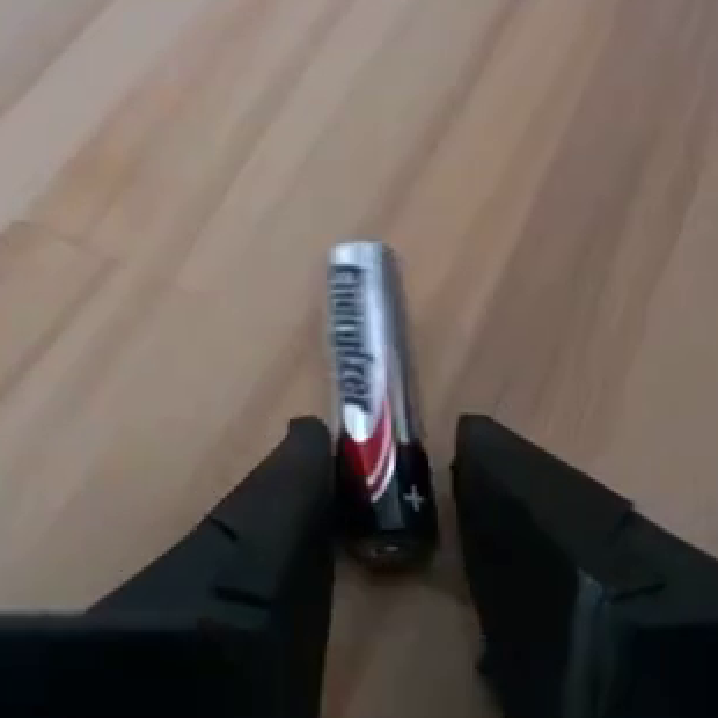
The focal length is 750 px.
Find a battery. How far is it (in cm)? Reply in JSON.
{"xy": [367, 401], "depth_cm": 11.1}
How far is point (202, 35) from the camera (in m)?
0.176
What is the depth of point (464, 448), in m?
0.095
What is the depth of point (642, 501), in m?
0.111
